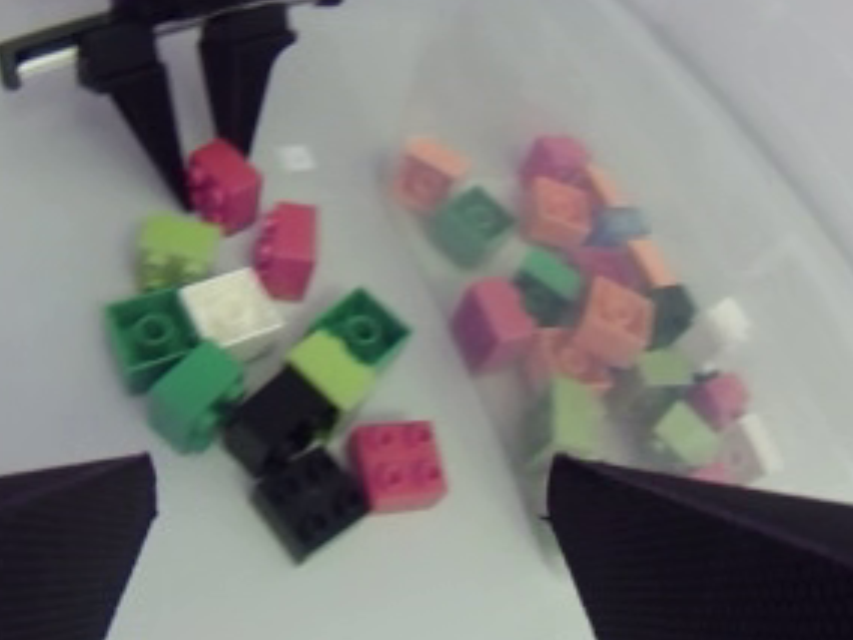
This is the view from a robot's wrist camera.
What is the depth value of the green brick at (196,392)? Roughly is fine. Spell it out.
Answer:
Twenty-four centimetres
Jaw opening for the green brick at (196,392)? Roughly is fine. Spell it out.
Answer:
Three centimetres
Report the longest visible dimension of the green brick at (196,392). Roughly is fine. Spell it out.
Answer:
Four centimetres
